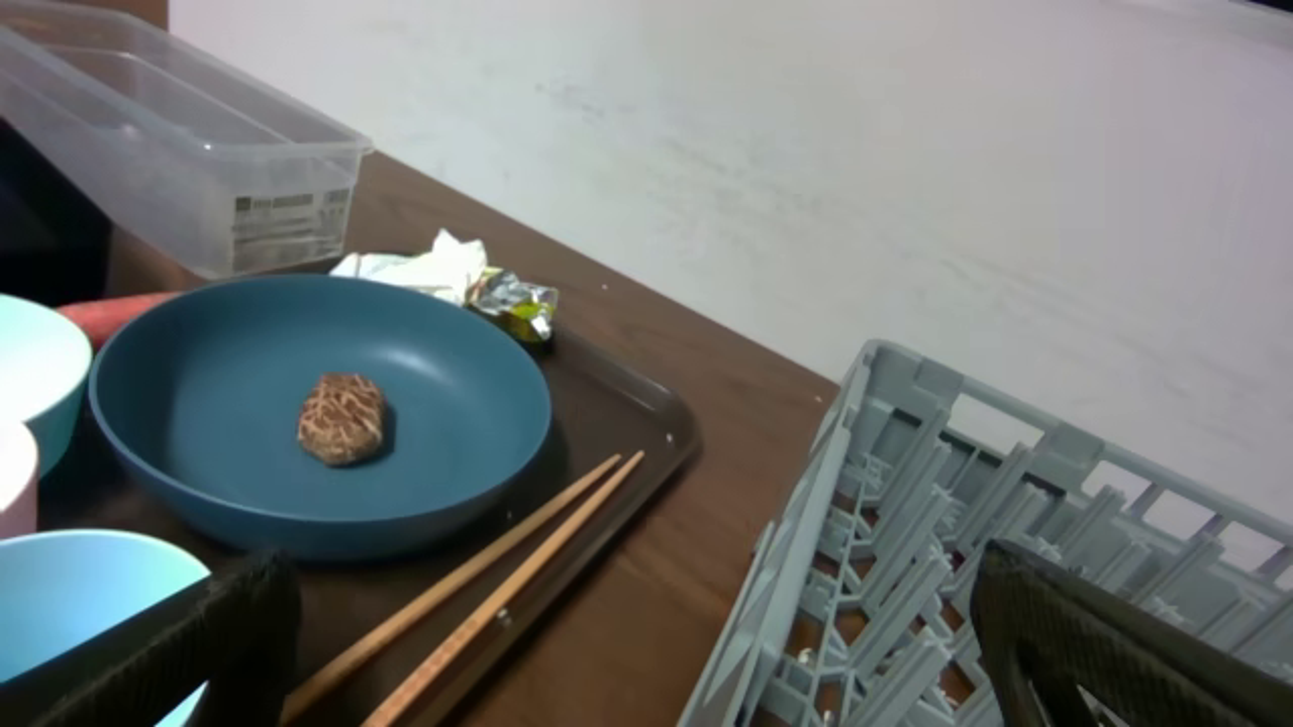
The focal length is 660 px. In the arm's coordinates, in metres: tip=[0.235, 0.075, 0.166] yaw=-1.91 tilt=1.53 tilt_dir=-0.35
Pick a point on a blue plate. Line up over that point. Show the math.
Blue plate: pixel (205, 374)
Spot straight below the gripper: below the picture
Gap right in the picture: about -0.195 m
Gap up in the picture: about 0.227 m
Picture right, in the arm's axes = (cos(yaw), sin(yaw)) = (cos(-1.91), sin(-1.91)) = (-0.333, -0.943)
Picture up, in the arm's axes = (-sin(yaw), cos(yaw)) = (0.943, -0.333)
Move = gap right * picture right + gap up * picture up = -0.195 * (-0.333, -0.943) + 0.227 * (0.943, -0.333) = (0.279, 0.108) m
Goal = tip + move = (0.235, 0.075) + (0.279, 0.108) = (0.514, 0.183) m
Length of the move = sqrt(0.279^2 + 0.108^2) = 0.299 m
Lined up before moving (within 0.02 m)? 0.299 >= 0.02, so no
